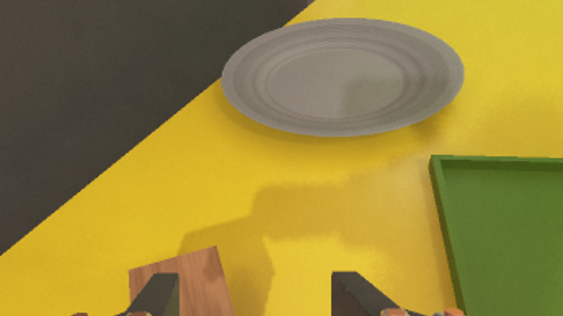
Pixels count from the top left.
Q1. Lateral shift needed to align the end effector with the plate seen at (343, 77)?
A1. Right: 10cm

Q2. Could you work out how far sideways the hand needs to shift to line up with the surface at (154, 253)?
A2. Left: 6cm

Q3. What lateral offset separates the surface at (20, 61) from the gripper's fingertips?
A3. Left: 20cm

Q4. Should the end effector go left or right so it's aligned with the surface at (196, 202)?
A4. Left

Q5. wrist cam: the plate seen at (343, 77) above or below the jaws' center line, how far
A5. Up: 13cm

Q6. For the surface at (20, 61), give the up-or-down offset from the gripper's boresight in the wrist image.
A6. Up: 14cm

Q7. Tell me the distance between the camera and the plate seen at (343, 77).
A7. 39cm

